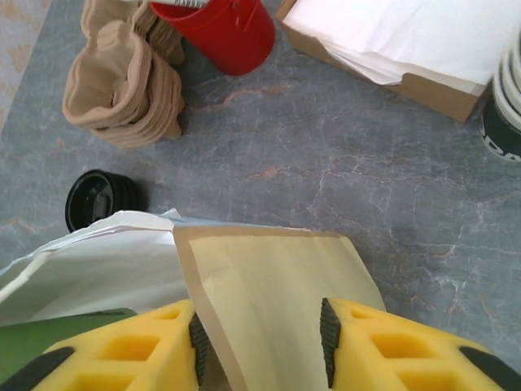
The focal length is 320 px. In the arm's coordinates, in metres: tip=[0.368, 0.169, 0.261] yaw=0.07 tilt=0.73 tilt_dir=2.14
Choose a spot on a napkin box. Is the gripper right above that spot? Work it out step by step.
Napkin box: pixel (407, 41)
Going straight down, the gripper lands at: (265, 312)
Offset right in the image ~ 0.056 m
Offset up in the image ~ 0.197 m
Image right, in the arm's axes = (cos(yaw), sin(yaw)) = (cos(0.07), sin(0.07)) = (0.998, 0.070)
Image up, in the arm's axes = (-sin(yaw), cos(yaw)) = (-0.070, 0.998)
Move = offset right * image right + offset up * image up = 0.056 * (0.998, 0.070) + 0.197 * (-0.070, 0.998) = (0.042, 0.201) m
New position = tip + move = (0.368, 0.169) + (0.042, 0.201) = (0.410, 0.370) m
Distance to move = sqrt(0.042**2 + 0.201**2) = 0.205 m
Lined up (within 0.02 m)? 0.205 >= 0.02, so no
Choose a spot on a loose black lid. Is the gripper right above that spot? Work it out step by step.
Loose black lid: pixel (98, 199)
Going straight down, the gripper lands at: (265, 312)
Offset right in the image ~ -0.321 m
Offset up in the image ~ 0.082 m
Image right, in the arm's axes = (cos(yaw), sin(yaw)) = (cos(0.07), sin(0.07)) = (0.998, 0.070)
Image up, in the arm's axes = (-sin(yaw), cos(yaw)) = (-0.070, 0.998)
Move = offset right * image right + offset up * image up = -0.321 * (0.998, 0.070) + 0.082 * (-0.070, 0.998) = (-0.326, 0.059) m
New position = tip + move = (0.368, 0.169) + (-0.326, 0.059) = (0.042, 0.228) m
Distance to move = sqrt((-0.326)**2 + 0.059**2) = 0.331 m
Lined up (within 0.02 m)? 0.331 >= 0.02, so no
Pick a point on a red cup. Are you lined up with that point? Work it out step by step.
Red cup: pixel (224, 28)
Going straight down, the gripper lands at: (265, 312)
Offset right in the image ~ -0.109 m
Offset up in the image ~ 0.235 m
Image right, in the arm's axes = (cos(yaw), sin(yaw)) = (cos(0.07), sin(0.07)) = (0.998, 0.070)
Image up, in the arm's axes = (-sin(yaw), cos(yaw)) = (-0.070, 0.998)
Move = offset right * image right + offset up * image up = -0.109 * (0.998, 0.070) + 0.235 * (-0.070, 0.998) = (-0.125, 0.227) m
New position = tip + move = (0.368, 0.169) + (-0.125, 0.227) = (0.243, 0.396) m
Distance to move = sqrt((-0.125)**2 + 0.227**2) = 0.259 m
Lined up (within 0.02 m)? 0.259 >= 0.02, so no
